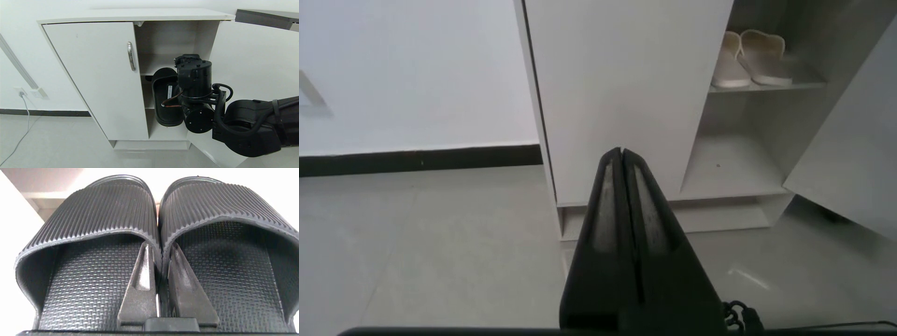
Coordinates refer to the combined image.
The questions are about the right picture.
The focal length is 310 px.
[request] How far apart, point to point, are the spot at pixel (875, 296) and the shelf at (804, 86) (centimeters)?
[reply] 49.0 cm
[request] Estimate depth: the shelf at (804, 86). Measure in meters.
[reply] 0.533 m
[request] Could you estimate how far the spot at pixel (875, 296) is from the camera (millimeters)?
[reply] 656 mm
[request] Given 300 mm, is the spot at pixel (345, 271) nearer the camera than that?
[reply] No
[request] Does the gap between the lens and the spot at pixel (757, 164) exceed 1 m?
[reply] No
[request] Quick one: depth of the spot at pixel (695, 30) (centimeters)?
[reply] 38.5 cm
